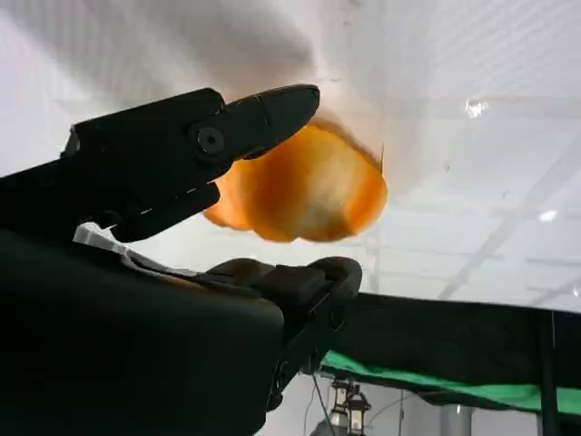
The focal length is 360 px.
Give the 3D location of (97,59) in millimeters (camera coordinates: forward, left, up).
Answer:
(150, 82, 69)

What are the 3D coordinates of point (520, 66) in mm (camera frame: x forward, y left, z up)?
(117, -76, 51)

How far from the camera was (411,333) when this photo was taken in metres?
0.750

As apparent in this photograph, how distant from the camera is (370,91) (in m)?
0.140

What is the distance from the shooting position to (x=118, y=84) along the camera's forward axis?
164 millimetres

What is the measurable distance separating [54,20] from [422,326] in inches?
30.54

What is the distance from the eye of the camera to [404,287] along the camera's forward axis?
0.453 meters

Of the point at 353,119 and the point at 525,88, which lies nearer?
the point at 525,88

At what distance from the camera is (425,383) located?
2.497ft

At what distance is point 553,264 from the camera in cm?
28.1

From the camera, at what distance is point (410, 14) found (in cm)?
10.7

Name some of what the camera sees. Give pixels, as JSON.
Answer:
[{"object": "bread", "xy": [304, 186]}]

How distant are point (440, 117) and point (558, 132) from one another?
0.153 ft

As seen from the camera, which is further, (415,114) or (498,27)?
(415,114)

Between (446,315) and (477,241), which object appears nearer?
(477,241)

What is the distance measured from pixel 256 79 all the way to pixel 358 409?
133.0 centimetres

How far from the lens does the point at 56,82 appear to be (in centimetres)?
17.0

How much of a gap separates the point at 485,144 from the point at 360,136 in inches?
2.17
